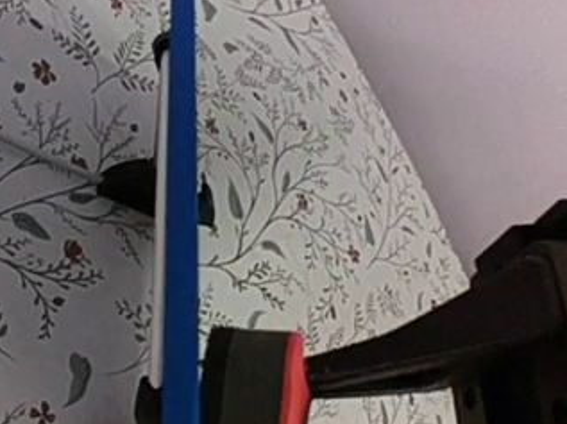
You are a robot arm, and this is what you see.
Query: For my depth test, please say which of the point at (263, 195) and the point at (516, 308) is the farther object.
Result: the point at (263, 195)
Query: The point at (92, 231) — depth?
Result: 31.2 cm
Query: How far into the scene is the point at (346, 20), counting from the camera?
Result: 79.3 cm
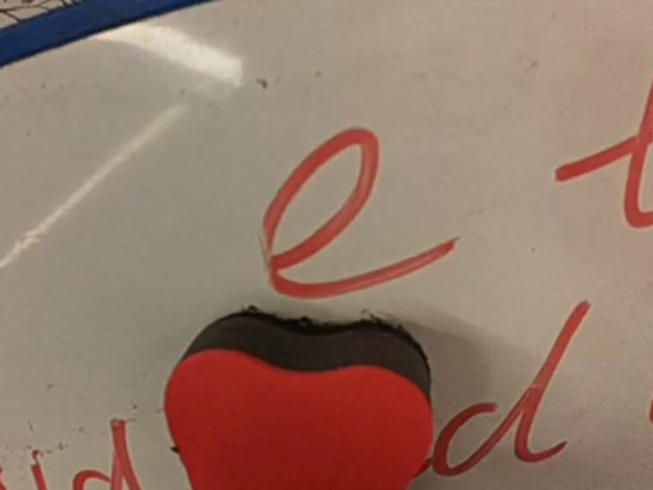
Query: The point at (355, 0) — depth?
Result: 7.3 cm
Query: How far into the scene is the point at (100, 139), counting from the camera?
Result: 8.1 cm
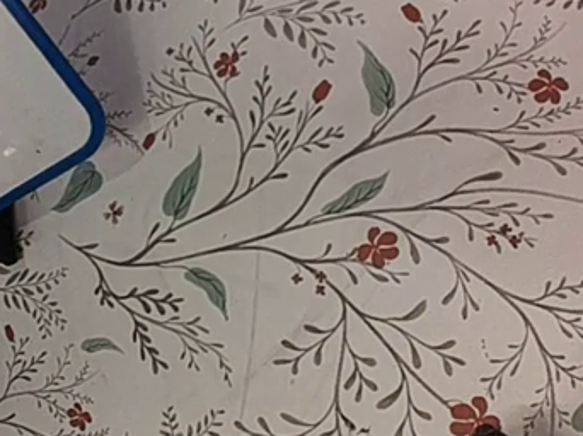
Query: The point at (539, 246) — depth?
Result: 20.1 cm
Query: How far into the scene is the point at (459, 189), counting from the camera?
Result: 21.3 cm
